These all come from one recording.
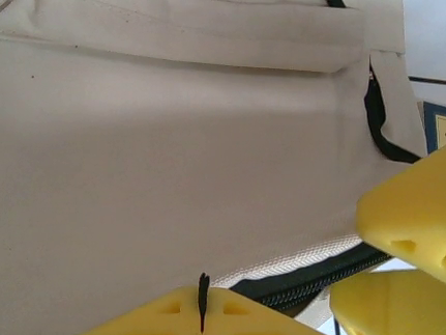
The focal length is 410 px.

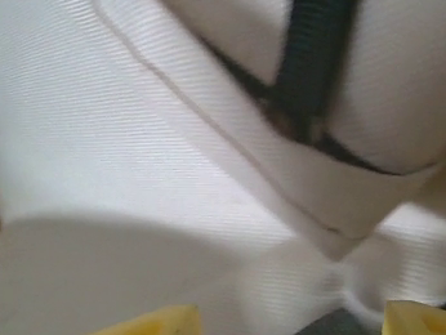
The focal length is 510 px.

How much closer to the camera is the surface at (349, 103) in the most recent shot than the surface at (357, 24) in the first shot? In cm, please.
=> 20.9 cm
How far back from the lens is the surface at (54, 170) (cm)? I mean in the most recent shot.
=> approximately 19.3 cm
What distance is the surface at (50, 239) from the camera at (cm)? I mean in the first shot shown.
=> approximately 18.0 cm
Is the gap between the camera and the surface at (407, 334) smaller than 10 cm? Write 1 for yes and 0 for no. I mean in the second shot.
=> 1
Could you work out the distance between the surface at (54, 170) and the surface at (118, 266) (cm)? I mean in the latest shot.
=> approximately 4.4 cm
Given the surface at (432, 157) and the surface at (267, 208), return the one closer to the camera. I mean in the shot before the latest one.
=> the surface at (432, 157)
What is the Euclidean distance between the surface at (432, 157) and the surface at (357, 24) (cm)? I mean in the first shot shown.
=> approximately 20.3 cm
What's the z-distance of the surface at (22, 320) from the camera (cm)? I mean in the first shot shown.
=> approximately 16.6 cm
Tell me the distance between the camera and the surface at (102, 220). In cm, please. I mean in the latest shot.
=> approximately 18.5 cm
